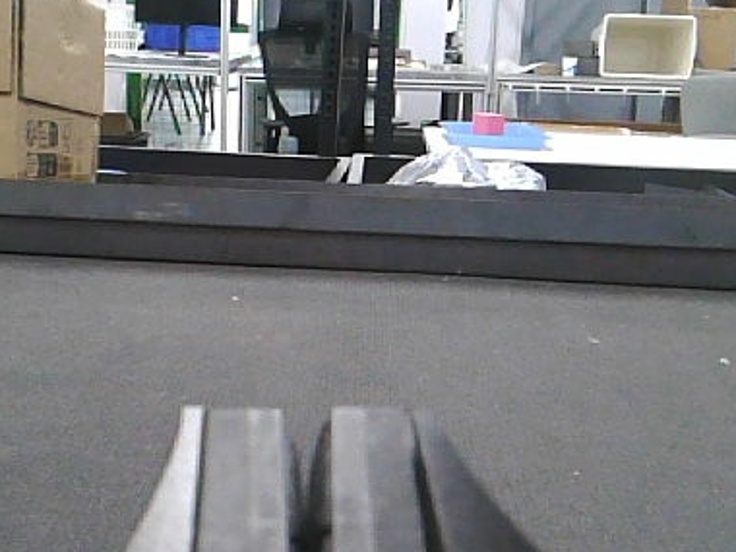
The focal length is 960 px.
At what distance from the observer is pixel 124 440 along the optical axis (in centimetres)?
54.2

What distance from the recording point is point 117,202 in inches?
35.24

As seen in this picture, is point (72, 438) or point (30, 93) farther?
point (30, 93)

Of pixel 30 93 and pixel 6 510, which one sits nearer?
pixel 6 510

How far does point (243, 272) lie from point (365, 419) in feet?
2.589

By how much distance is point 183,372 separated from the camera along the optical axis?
647mm

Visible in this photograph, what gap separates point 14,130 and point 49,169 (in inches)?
3.19

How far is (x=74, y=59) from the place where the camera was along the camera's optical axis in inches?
39.81

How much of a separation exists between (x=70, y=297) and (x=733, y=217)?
58.8 centimetres

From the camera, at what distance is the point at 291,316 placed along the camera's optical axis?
770 mm

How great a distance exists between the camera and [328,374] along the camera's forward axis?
2.158 ft

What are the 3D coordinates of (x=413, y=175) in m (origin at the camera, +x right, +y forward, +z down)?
(0.072, 1.522, -0.161)

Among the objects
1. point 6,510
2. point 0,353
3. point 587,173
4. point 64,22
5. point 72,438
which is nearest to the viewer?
point 6,510

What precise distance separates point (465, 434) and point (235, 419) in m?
0.481

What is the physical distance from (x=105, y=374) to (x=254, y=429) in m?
0.555

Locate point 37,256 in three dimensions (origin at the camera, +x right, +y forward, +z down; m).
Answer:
(-0.320, 0.911, -0.018)

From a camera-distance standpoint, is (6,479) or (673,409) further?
(673,409)

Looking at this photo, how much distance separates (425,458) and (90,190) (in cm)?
84.0

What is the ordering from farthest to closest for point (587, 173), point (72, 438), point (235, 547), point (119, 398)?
1. point (587, 173)
2. point (119, 398)
3. point (72, 438)
4. point (235, 547)

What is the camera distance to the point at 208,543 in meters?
0.090

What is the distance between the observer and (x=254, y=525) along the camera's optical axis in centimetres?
9.2

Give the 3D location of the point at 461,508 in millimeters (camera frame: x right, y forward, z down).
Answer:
(9, 96, 23)

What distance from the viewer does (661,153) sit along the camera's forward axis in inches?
75.84
